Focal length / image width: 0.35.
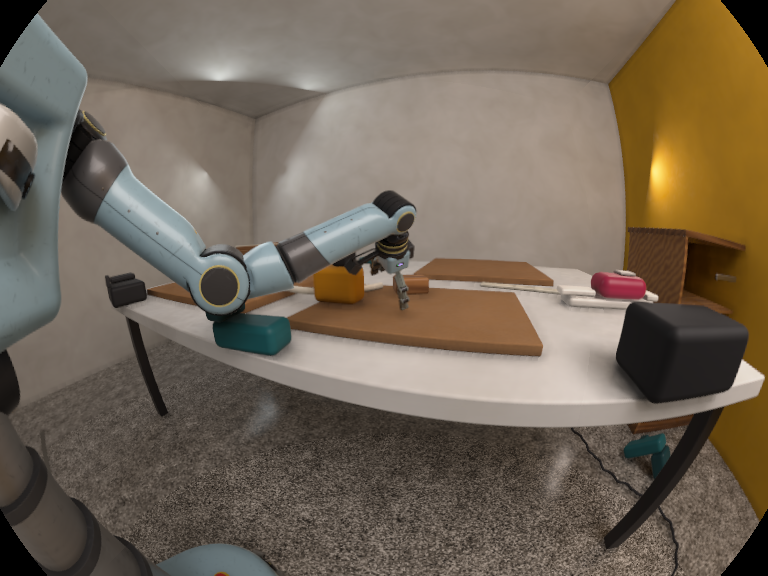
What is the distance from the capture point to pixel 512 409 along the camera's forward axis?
1.014 feet

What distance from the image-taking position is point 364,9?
1160mm

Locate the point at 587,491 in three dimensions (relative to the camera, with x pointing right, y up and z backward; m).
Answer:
(0.826, -0.826, -0.627)

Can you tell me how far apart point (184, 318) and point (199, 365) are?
150.9 centimetres

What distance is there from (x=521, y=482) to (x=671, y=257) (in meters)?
1.214

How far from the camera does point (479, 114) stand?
2.073 meters

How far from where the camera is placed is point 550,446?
0.943 meters

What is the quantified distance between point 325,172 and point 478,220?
170.9cm

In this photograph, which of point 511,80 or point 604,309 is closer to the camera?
point 604,309

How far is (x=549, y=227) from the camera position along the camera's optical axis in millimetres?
2101

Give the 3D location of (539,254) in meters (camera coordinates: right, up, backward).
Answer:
(1.449, 0.312, -2.186)

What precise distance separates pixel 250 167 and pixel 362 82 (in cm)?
182.0

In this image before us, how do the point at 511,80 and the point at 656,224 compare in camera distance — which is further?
the point at 511,80

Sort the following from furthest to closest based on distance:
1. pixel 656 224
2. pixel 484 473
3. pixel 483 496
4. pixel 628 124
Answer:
1. pixel 628 124
2. pixel 656 224
3. pixel 484 473
4. pixel 483 496

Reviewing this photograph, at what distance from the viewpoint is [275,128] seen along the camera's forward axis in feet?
9.255

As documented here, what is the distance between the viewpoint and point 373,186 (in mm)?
2586

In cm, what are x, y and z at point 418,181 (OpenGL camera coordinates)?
(33.3, 102.9, -242.7)

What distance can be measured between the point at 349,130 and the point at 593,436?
3.280 metres

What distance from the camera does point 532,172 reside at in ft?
6.704

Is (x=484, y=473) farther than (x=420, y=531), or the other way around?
(x=484, y=473)

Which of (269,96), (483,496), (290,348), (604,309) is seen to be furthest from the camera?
(269,96)

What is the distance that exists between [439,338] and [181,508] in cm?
119.3

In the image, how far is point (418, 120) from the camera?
2.280m
